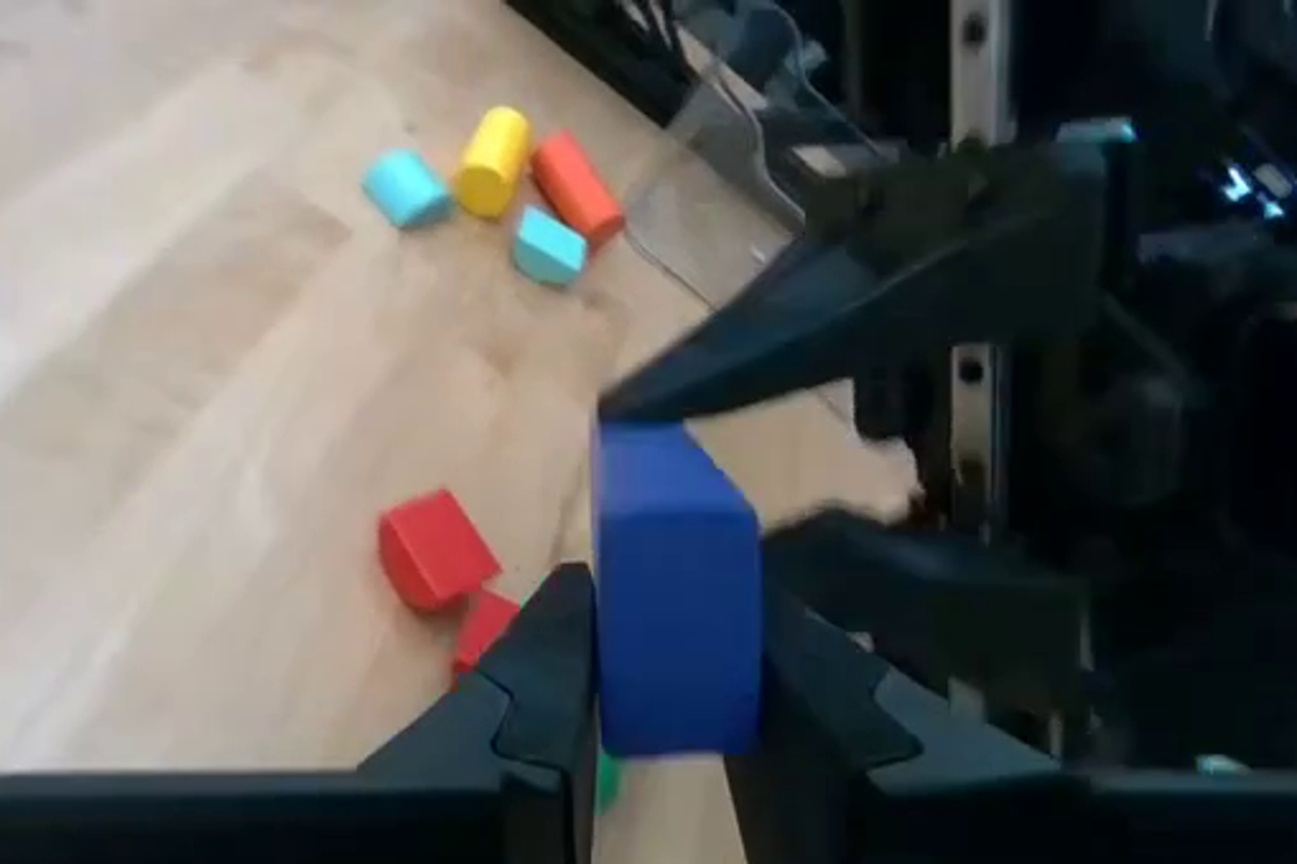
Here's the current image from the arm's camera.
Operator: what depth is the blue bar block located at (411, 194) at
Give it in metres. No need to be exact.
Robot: 0.38 metres
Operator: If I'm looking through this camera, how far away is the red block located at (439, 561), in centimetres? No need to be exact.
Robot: 28 centimetres
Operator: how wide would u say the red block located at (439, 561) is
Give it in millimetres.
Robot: 35 millimetres
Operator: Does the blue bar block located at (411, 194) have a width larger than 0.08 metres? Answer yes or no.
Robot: no
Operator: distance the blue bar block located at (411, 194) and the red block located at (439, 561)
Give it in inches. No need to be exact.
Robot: 7 inches
